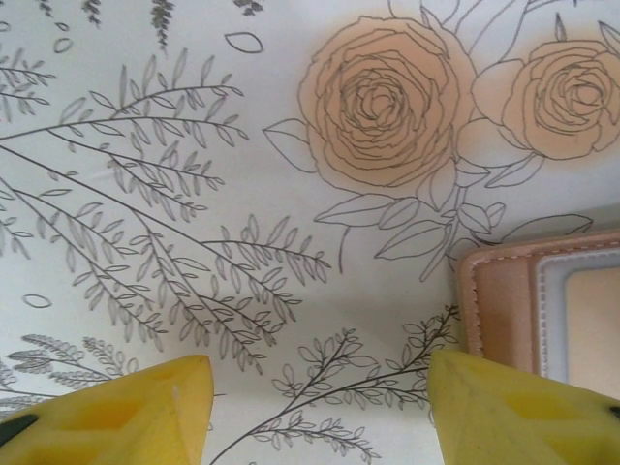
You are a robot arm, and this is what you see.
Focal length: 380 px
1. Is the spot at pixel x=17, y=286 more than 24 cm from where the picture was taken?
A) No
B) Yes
A) No
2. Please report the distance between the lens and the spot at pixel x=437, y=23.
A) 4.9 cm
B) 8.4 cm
B) 8.4 cm
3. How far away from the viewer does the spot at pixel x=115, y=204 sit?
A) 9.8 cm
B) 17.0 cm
A) 9.8 cm
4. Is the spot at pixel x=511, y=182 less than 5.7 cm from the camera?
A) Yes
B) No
B) No
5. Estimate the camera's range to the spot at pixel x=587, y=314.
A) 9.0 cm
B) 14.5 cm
A) 9.0 cm
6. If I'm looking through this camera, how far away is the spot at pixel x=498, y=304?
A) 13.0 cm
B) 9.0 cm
B) 9.0 cm
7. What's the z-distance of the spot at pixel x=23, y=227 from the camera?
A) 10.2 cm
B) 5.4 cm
A) 10.2 cm
